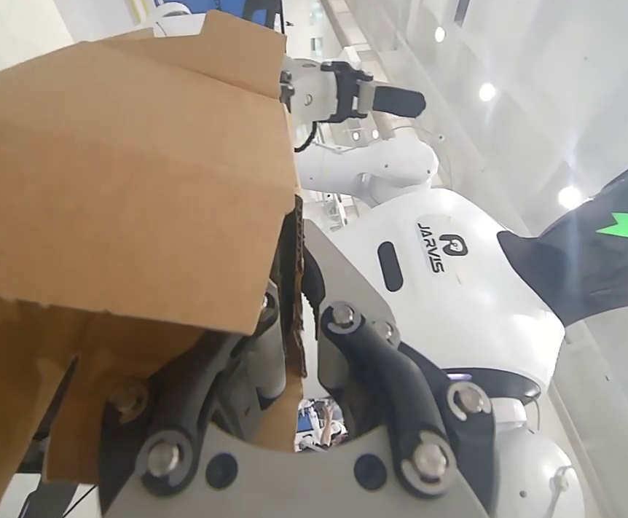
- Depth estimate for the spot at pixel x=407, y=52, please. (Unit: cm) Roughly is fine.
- approx. 579 cm
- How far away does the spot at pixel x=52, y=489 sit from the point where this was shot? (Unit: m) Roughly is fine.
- approx. 0.72 m
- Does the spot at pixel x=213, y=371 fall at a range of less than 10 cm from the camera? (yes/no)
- yes
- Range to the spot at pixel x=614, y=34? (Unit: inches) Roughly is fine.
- approx. 124 in
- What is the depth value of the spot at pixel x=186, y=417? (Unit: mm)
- approx. 67 mm
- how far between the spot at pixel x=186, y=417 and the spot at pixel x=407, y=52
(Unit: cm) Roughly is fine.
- approx. 699 cm
